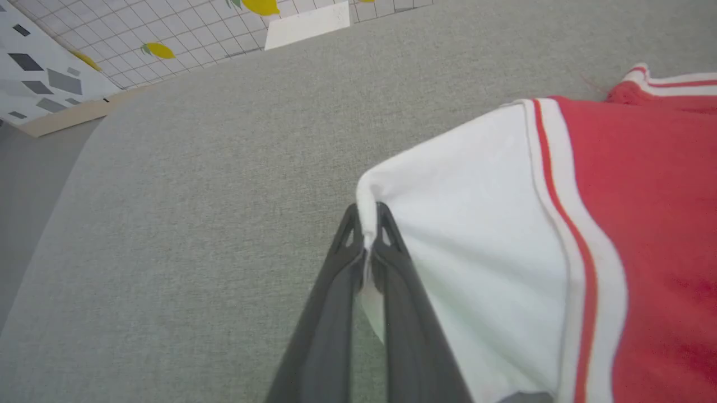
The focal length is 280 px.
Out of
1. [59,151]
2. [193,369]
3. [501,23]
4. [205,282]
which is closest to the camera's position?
[193,369]

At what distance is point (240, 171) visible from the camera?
19.8 cm

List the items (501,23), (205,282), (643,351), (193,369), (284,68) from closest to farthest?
(643,351), (193,369), (205,282), (501,23), (284,68)

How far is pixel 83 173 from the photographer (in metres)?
0.270

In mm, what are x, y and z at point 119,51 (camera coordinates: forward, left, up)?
(735, 668, 392)

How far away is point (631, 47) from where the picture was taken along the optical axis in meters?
0.170

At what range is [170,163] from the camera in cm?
22.6

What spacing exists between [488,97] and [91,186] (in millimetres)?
350

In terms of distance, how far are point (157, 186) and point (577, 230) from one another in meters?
0.282

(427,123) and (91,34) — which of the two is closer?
(427,123)

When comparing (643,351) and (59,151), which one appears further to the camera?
(59,151)

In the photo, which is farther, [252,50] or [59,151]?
[59,151]

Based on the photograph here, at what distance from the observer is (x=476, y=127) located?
161mm

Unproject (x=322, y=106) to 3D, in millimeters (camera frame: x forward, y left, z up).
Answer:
(209, 26, 65)

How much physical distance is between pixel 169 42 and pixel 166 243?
0.799 metres

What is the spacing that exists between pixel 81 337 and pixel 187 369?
98 millimetres

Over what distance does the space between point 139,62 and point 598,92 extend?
104.4 centimetres

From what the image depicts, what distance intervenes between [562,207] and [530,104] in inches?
2.61

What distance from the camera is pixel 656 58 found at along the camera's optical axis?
16.1 cm

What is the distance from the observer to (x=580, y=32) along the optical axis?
0.187m

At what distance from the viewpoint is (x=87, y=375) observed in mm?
160

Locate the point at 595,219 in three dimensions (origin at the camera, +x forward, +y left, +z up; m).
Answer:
(0.127, -0.114, -0.014)

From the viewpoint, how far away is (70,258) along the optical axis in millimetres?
212
